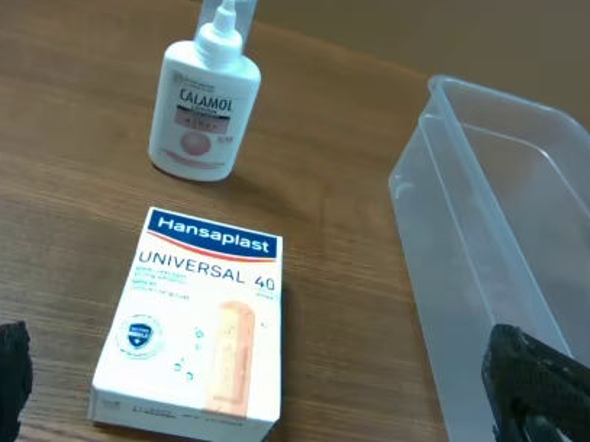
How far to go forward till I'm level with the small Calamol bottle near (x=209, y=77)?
215 mm
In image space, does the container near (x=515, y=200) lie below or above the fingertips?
above
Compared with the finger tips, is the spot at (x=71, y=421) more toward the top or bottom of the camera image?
bottom
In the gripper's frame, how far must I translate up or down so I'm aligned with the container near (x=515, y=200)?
117 mm down
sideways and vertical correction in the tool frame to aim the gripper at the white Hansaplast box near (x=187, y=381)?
31 mm left; 95 mm down
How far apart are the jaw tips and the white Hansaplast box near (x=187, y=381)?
124 mm
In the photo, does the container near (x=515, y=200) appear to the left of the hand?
nope
